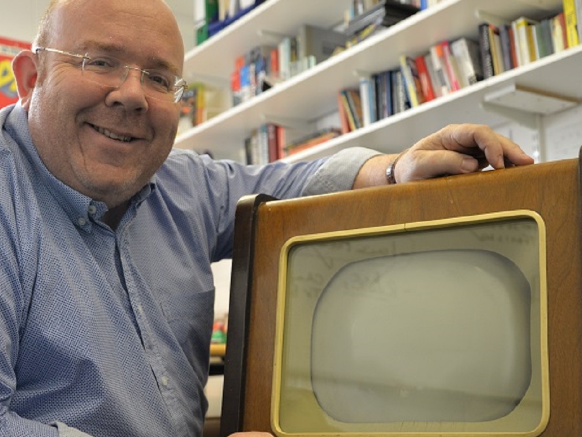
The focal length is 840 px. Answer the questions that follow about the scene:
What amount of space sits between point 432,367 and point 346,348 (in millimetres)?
112

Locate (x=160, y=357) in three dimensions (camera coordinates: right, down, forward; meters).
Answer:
(-0.17, 0.18, 1.11)

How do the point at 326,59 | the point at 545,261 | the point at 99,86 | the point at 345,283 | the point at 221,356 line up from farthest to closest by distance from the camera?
the point at 326,59
the point at 221,356
the point at 99,86
the point at 345,283
the point at 545,261

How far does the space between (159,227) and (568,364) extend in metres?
0.67

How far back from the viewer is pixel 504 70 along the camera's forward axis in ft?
8.67

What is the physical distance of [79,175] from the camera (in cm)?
112

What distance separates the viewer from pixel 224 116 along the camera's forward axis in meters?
3.72

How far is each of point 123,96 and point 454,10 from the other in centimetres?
174

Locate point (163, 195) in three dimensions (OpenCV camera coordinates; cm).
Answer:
(-20, -3, 130)

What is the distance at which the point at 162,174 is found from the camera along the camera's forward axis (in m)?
1.34

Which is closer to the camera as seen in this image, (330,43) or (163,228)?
(163,228)

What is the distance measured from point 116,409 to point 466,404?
16.5 inches

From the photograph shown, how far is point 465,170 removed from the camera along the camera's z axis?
97 cm

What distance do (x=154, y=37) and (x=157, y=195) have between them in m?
0.24

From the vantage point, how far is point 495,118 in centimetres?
281

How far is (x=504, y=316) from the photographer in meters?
0.85

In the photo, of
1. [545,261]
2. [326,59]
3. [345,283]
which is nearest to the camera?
[545,261]

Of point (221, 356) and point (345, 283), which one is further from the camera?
point (221, 356)

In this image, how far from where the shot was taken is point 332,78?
3243mm

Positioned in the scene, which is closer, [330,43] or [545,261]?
[545,261]

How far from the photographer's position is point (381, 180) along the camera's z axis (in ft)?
3.96

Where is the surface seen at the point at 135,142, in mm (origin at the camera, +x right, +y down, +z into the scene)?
(-218, -106, 1172)

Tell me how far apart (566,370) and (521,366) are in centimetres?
6
